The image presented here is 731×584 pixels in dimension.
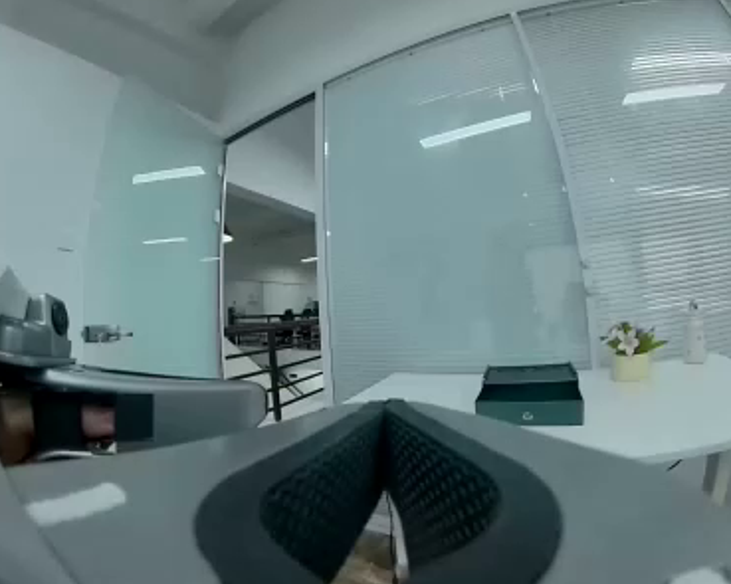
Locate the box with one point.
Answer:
[527, 396]

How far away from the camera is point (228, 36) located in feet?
6.927

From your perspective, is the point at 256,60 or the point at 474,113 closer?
the point at 474,113

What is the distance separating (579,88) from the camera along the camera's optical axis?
877 millimetres

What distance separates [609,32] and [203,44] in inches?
116.54

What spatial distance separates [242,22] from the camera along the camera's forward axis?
2004 millimetres

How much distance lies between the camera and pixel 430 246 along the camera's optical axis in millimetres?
1226

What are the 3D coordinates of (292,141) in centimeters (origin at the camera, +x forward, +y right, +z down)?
(214.0, -59.1, -116.4)

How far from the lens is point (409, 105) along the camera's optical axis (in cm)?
126.9

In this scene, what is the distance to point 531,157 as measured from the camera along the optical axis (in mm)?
998

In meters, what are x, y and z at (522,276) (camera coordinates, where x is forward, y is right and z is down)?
(1.040, 0.587, -0.050)

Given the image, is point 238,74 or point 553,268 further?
point 238,74

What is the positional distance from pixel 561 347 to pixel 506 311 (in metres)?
0.245

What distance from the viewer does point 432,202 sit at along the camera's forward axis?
1218 millimetres

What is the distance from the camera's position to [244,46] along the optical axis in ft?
6.672

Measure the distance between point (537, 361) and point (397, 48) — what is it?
165.3 centimetres

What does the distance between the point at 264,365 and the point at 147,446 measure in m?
3.166

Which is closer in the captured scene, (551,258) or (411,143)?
(551,258)
